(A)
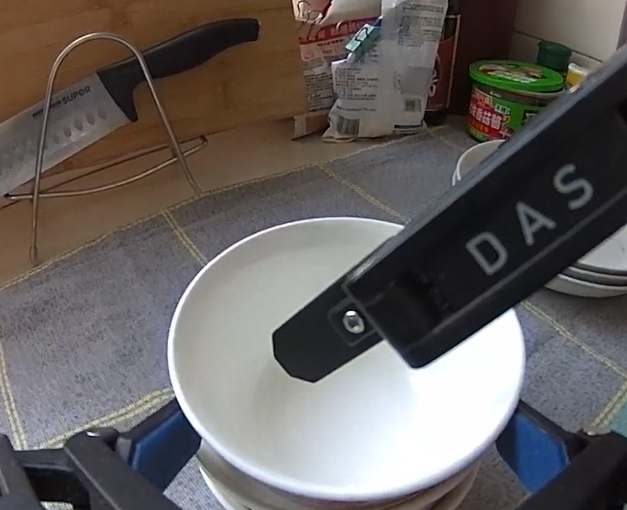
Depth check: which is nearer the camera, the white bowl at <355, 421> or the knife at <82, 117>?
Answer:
the white bowl
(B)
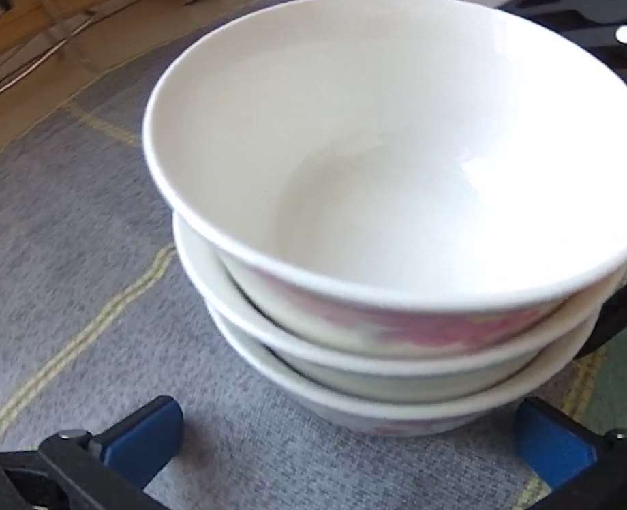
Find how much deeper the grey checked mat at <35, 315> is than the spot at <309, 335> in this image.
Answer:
0.093 m
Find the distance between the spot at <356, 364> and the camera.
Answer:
0.083 m
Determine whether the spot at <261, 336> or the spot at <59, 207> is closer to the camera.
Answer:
the spot at <261, 336>
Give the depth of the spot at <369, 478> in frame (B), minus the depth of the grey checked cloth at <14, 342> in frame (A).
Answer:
-0.142 m
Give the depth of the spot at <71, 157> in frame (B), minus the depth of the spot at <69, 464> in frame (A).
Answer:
0.164 m
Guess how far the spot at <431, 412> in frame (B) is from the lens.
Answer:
0.096 m
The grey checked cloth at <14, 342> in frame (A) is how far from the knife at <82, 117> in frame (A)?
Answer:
0.167 m
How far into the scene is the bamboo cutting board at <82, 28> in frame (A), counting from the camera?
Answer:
0.328 m
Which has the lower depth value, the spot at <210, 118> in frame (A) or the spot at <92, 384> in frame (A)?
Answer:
the spot at <92, 384> in frame (A)
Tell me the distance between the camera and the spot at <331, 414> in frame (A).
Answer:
0.166 m
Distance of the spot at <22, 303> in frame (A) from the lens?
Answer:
0.302 m
